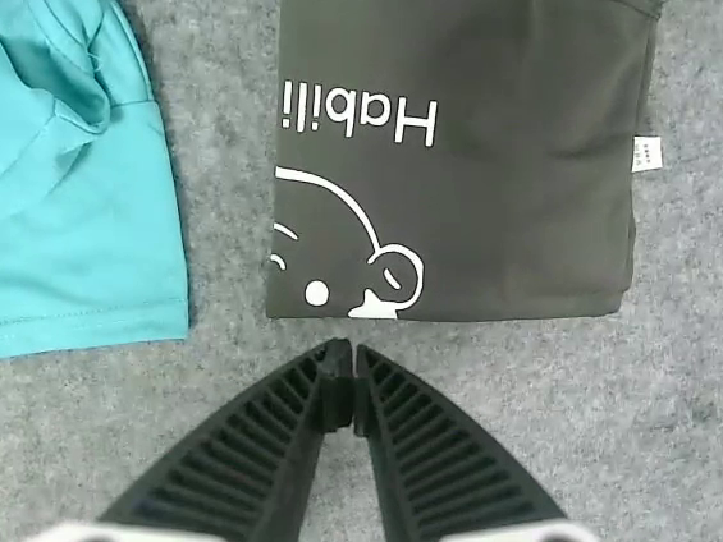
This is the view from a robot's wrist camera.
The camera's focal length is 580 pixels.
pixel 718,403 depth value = 29.1 centimetres
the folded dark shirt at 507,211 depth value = 24.7 centimetres
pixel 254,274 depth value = 26.8 centimetres
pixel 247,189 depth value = 26.1 centimetres
